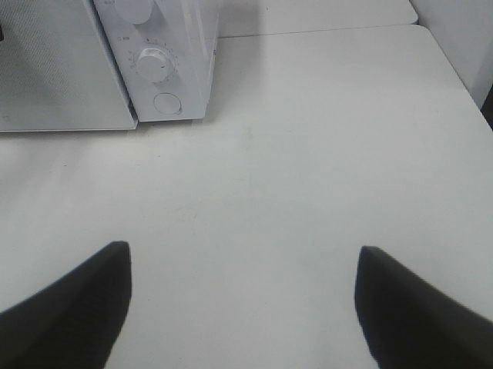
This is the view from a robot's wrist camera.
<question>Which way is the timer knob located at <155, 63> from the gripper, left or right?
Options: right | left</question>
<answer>left</answer>
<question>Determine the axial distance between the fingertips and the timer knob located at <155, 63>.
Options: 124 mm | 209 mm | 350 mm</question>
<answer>350 mm</answer>
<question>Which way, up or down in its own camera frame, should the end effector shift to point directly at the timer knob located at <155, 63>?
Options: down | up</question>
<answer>up</answer>
